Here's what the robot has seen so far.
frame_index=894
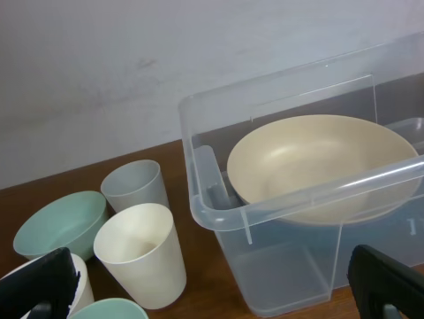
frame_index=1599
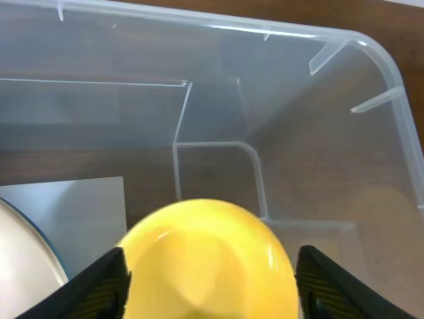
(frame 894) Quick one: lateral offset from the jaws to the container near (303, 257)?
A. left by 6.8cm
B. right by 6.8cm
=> B
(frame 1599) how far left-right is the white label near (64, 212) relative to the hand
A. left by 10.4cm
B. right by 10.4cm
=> A
